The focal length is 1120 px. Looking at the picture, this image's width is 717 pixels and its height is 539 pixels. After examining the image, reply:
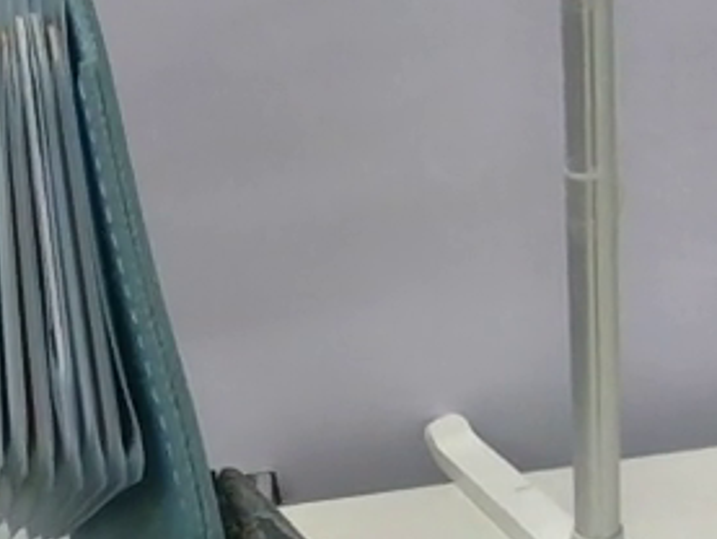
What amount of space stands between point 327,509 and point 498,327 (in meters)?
0.170

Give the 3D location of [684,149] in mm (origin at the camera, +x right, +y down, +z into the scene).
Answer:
(193, -72, 756)

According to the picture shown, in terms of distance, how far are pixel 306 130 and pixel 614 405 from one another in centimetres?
25.7

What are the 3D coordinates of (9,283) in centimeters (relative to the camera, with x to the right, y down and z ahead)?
(-3.7, 0.1, 11.6)

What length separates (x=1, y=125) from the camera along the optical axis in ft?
0.404

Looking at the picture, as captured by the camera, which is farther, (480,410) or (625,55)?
(480,410)

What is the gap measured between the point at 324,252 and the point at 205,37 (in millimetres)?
164

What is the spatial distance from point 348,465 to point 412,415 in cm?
6.2

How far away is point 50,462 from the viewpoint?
0.398ft

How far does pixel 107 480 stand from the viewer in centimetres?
12.3

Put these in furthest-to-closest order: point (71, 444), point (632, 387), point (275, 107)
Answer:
point (632, 387) > point (275, 107) > point (71, 444)

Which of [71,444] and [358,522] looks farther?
[358,522]

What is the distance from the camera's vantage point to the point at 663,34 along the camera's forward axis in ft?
2.385

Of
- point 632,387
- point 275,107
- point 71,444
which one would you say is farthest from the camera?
point 632,387

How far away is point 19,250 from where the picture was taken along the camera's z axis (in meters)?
0.121

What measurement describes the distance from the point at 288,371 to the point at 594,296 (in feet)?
0.904

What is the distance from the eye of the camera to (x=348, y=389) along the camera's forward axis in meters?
0.811

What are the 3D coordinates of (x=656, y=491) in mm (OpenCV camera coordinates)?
(184, 143, 760)

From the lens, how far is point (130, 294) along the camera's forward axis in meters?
0.126

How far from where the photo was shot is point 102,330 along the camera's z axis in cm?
12.4

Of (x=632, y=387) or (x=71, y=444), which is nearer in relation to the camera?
(x=71, y=444)

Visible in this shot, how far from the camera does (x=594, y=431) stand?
62.1 cm
